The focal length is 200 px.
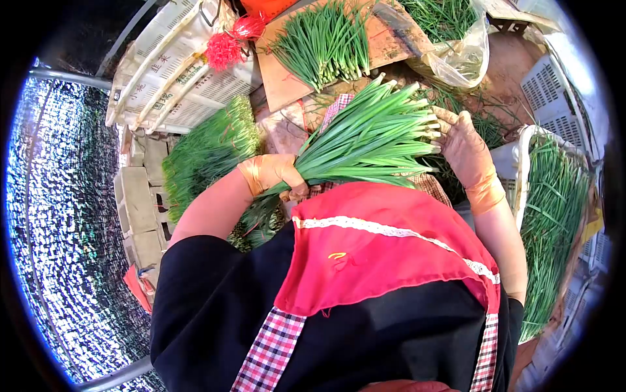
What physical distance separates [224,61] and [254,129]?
1.251 ft

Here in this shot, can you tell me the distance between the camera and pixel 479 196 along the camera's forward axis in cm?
21.4

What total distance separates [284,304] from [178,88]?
33.48 inches

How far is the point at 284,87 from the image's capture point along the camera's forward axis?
1.849ft

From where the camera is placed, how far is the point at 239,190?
1.010ft

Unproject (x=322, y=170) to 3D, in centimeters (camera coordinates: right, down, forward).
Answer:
(1.4, -3.0, 30.8)

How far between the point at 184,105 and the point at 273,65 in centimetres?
47.2

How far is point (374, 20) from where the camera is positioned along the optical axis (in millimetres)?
445

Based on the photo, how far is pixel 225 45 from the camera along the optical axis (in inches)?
17.72

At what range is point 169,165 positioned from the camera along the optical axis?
102.9 centimetres

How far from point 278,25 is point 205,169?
74.6 cm

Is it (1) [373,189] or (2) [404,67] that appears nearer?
(1) [373,189]

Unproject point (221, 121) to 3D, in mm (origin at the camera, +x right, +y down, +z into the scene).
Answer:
(-457, -344, 885)

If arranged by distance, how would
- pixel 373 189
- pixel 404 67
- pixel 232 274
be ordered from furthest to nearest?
1. pixel 404 67
2. pixel 373 189
3. pixel 232 274

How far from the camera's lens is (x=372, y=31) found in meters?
0.45

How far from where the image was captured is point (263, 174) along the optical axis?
322mm

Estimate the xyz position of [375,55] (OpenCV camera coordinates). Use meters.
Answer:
(0.177, -0.385, 0.459)

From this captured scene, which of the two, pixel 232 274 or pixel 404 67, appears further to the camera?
pixel 404 67

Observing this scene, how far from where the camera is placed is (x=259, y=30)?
0.52 meters

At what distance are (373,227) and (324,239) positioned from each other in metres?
0.05

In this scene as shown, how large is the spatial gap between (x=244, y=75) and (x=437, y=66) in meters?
0.75

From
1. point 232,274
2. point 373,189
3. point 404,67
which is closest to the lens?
point 232,274
